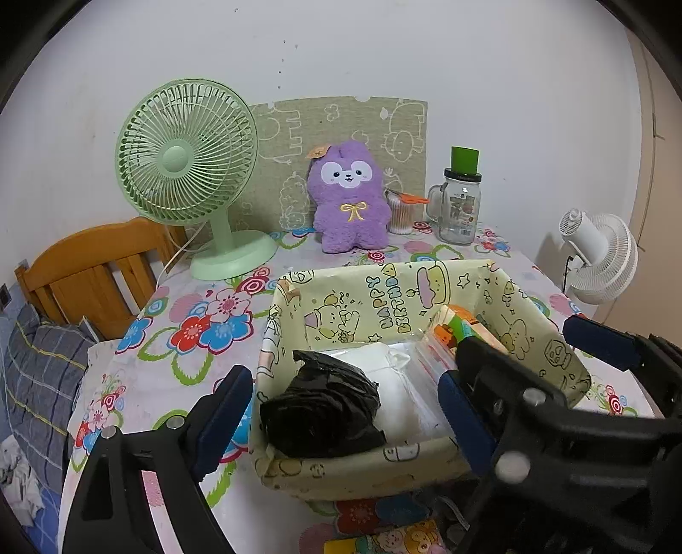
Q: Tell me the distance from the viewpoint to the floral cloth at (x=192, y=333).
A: 0.300 m
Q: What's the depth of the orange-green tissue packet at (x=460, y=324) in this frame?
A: 0.203 m
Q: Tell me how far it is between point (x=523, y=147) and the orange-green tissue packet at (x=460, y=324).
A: 0.617 m
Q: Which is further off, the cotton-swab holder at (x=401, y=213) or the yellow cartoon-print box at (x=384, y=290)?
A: the cotton-swab holder
